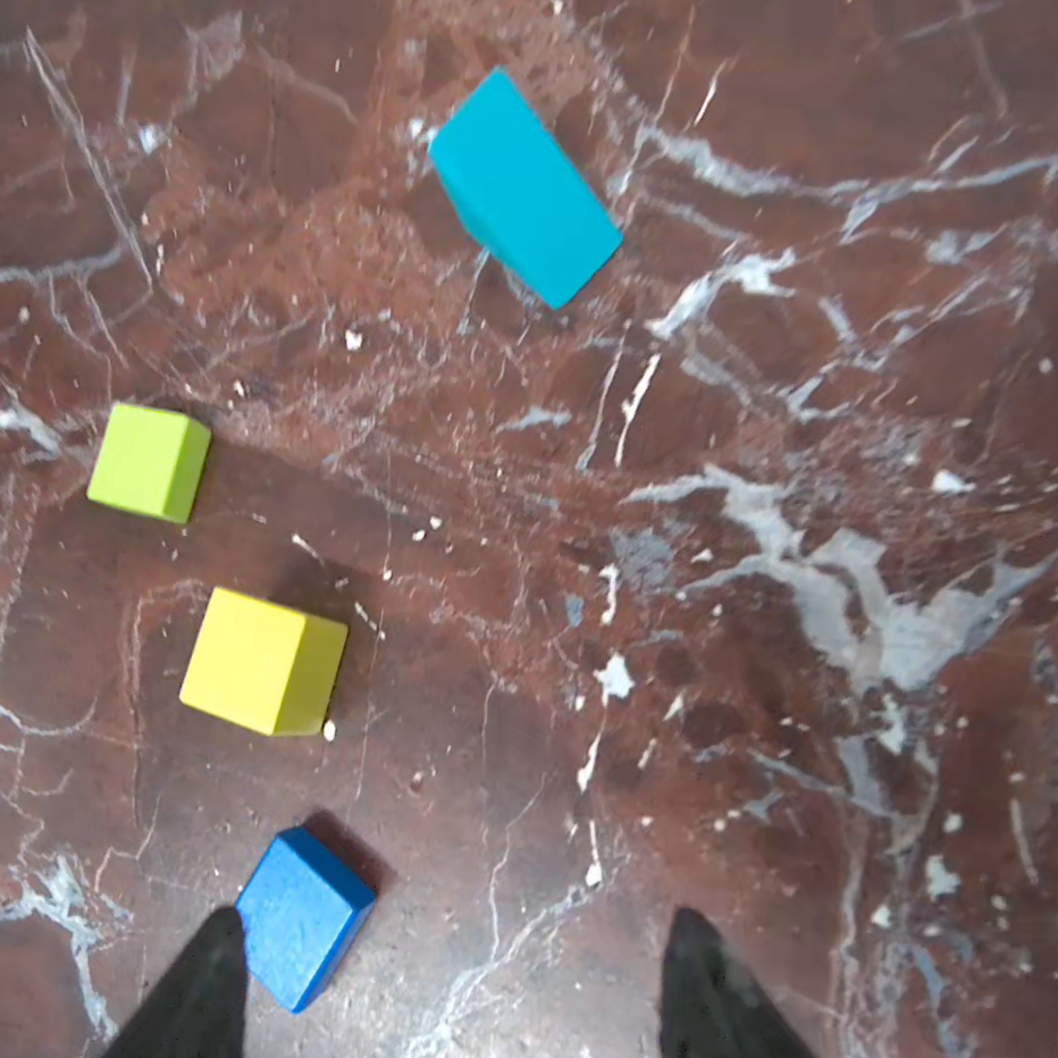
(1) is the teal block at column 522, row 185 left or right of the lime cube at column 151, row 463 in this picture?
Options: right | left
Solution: right
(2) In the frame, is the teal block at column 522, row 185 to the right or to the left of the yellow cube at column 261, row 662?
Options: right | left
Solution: right
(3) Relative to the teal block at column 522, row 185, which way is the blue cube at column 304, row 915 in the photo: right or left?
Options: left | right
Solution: left
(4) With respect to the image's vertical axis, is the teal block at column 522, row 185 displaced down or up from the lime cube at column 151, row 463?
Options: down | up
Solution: up
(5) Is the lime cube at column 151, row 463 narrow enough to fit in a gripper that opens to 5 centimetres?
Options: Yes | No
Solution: Yes
